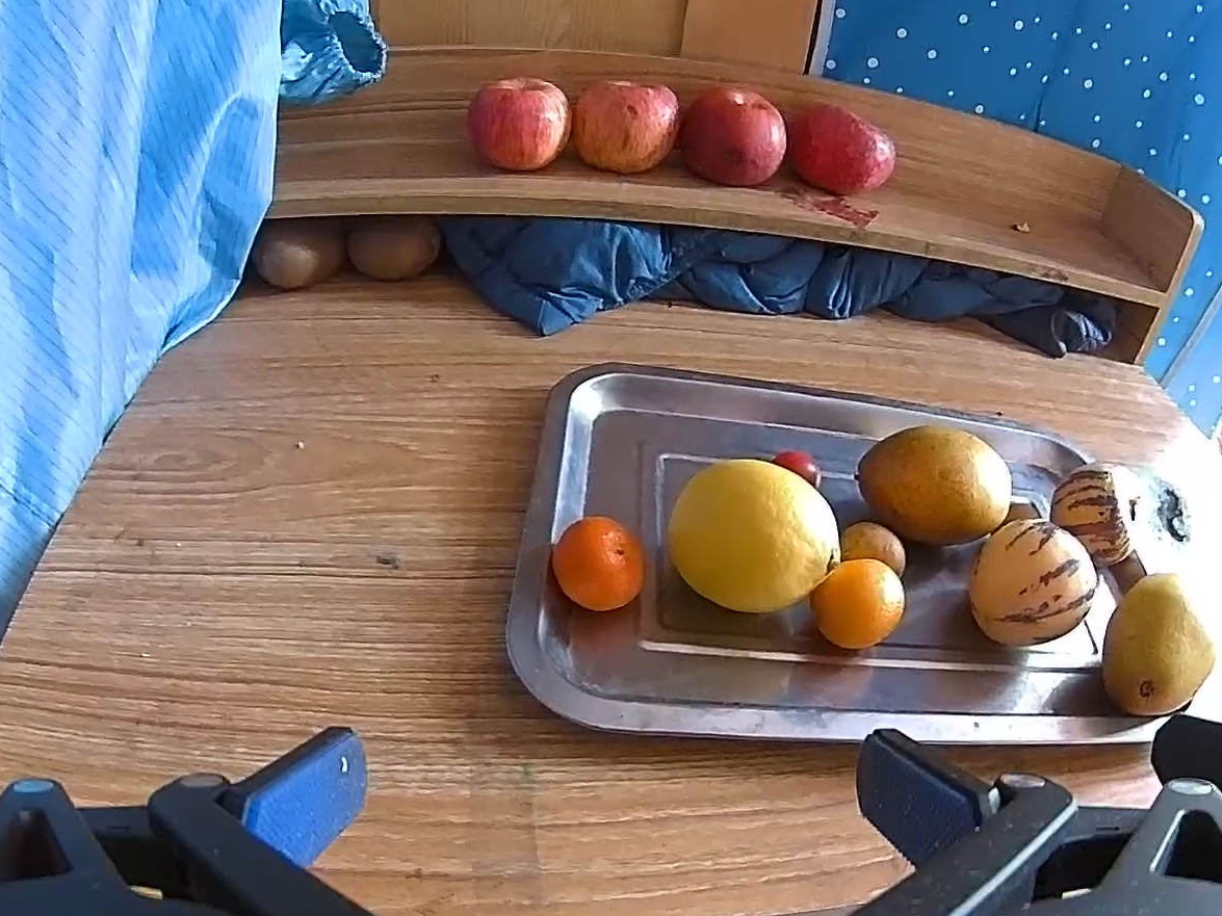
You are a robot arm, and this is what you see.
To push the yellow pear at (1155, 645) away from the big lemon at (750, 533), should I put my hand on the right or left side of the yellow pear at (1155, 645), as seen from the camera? left
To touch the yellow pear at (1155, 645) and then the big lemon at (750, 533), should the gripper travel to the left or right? left
